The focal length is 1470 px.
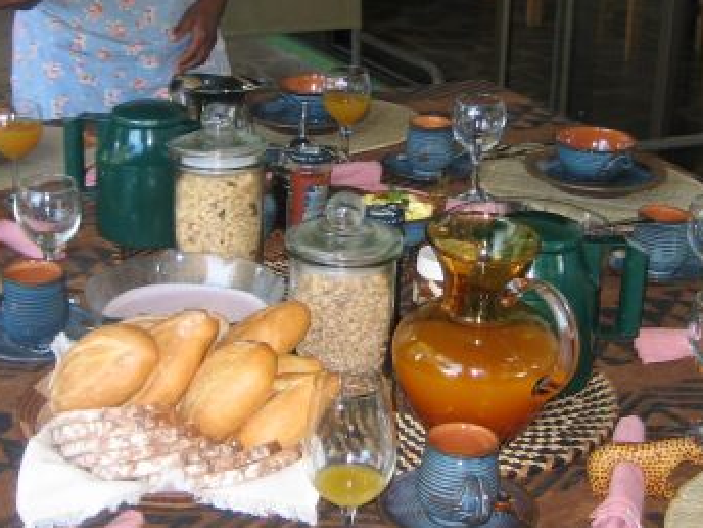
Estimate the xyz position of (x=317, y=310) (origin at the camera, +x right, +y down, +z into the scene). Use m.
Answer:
(-0.04, 0.05, 1.58)

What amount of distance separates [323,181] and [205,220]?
0.63ft

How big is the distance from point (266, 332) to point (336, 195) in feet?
0.60

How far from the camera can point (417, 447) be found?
4.82 feet

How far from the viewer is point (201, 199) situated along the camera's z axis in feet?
5.98

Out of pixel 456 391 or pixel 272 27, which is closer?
pixel 456 391

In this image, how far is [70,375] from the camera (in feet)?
4.74

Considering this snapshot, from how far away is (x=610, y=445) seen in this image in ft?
4.82

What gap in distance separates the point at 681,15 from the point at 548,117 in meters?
1.48

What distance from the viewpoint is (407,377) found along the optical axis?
4.69 feet

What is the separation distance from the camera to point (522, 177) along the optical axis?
7.51ft

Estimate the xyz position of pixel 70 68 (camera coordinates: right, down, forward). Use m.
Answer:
(-0.52, -0.36, 2.73)

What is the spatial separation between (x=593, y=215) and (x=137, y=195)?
0.62 metres

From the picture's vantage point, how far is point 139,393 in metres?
1.46

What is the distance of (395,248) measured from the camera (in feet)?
5.08

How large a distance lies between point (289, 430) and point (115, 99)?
57.4 inches

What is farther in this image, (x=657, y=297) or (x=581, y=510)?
(x=657, y=297)

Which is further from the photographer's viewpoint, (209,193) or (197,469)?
(209,193)

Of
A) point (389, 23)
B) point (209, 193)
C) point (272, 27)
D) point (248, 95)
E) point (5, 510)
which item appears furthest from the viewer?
point (389, 23)

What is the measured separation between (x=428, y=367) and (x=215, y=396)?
0.21 metres

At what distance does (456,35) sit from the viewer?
6584 millimetres

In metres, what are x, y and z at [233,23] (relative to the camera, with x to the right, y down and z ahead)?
(-0.28, -0.58, 3.54)

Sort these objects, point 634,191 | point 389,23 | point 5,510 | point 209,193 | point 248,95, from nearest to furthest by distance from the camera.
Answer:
point 5,510, point 209,193, point 634,191, point 248,95, point 389,23
